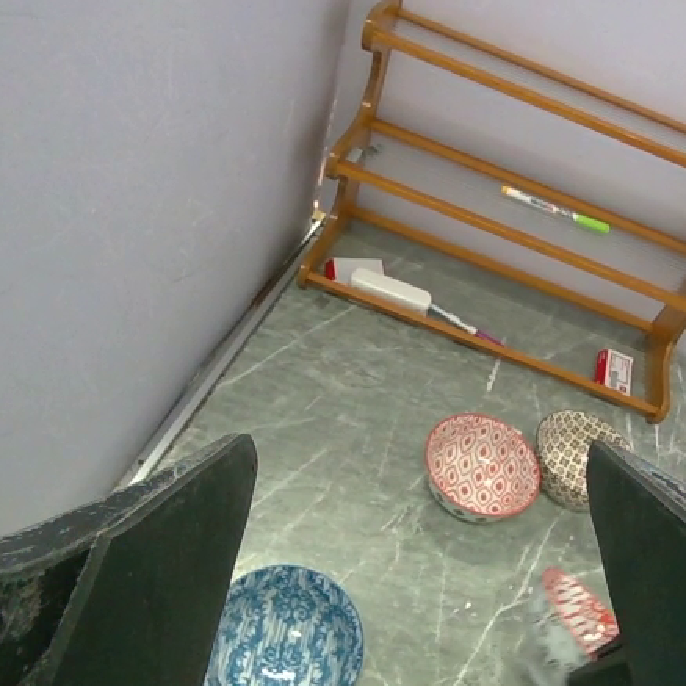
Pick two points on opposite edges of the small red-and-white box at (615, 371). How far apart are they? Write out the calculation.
Real size ≈ 4.9 cm
Edge pixels: (595, 368), (632, 374)
Size in the image = sqrt((632 - 595)^2 + (374 - 368)^2) = 37 px
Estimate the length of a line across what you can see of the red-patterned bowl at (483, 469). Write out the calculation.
Real size ≈ 11.0 cm
Edge pixels: (429, 475), (536, 457)
Size in the image = sqrt((536 - 429)^2 + (475 - 457)^2) = 109 px
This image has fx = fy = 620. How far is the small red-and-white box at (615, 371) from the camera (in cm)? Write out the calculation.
Distance = focal length * real size / size in the image = 620 * 4.9 / 37 = 82.1 cm
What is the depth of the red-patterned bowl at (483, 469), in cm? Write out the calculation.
Distance = focal length * real size / size in the image = 620 * 11.0 / 109 = 62.6 cm
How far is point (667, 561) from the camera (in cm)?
9.6
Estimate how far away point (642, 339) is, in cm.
89.2
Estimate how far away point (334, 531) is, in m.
0.569
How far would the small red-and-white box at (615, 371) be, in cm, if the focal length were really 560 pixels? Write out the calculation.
Distance = focal length * real size / size in the image = 560 * 4.9 / 37 = 74.2 cm
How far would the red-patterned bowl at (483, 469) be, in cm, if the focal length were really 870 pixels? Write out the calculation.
Distance = focal length * real size / size in the image = 870 * 11.0 / 109 = 87.8 cm
